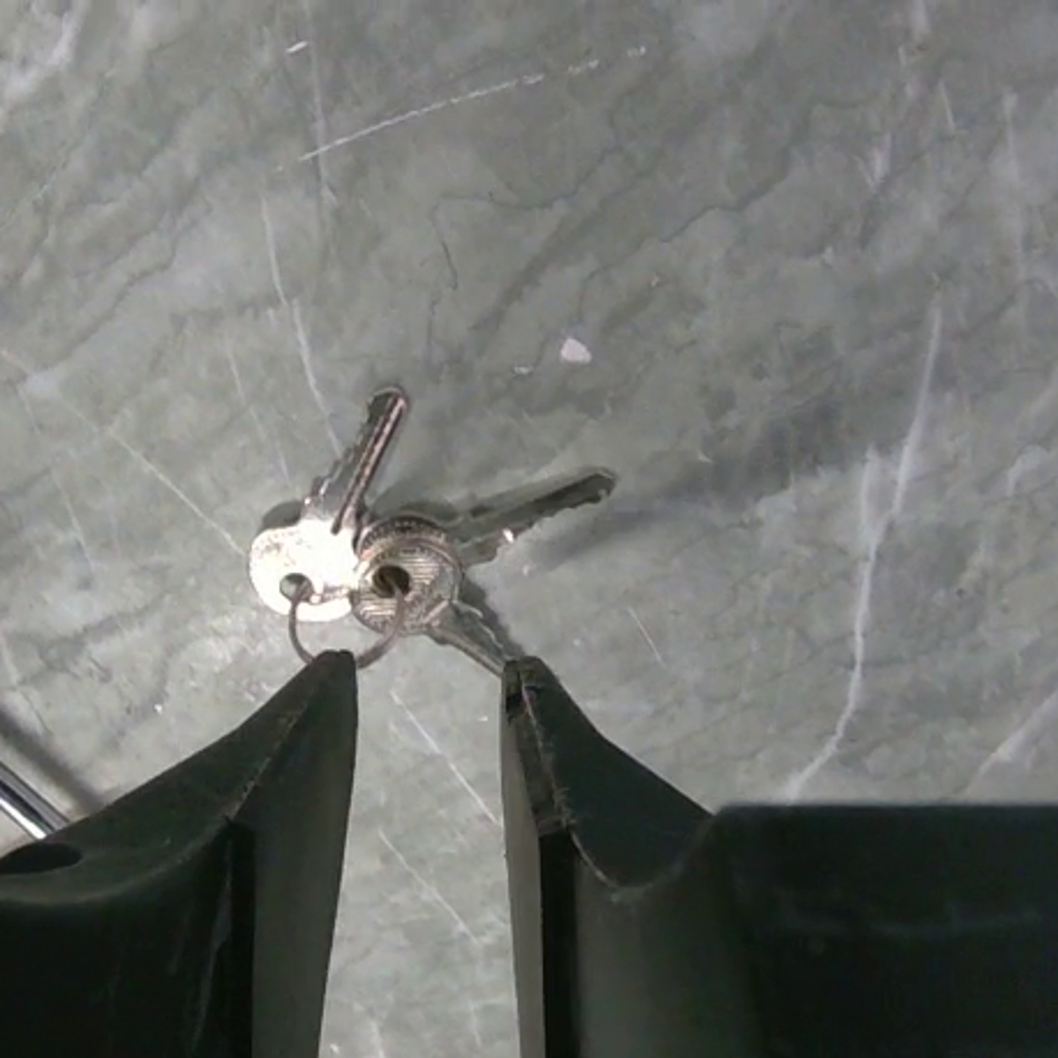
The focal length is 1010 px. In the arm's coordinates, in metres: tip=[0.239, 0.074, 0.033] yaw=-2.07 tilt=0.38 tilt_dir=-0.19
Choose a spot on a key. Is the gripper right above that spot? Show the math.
Key: at (303, 560)
Where the gripper would land: (450, 598)
Error right in the image ≈ -0.025 m
Error up in the image ≈ 0.004 m
Image right, in the arm's axes = (cos(yaw), sin(yaw)) = (cos(-2.07), sin(-2.07)) = (-0.479, -0.878)
Image up, in the arm's axes = (-sin(yaw), cos(yaw)) = (0.878, -0.479)
Move = error right × image right + error up × image up = -0.025 × (-0.479, -0.878) + 0.004 × (0.878, -0.479) = (0.015, 0.020) m
Target = tip + move = (0.239, 0.074) + (0.015, 0.020) = (0.254, 0.094) m
Length of the move = √(0.015² + 0.020²) = 0.025 m
Lined up (within 0.02 m)? 0.025 ≥ 0.02, so no
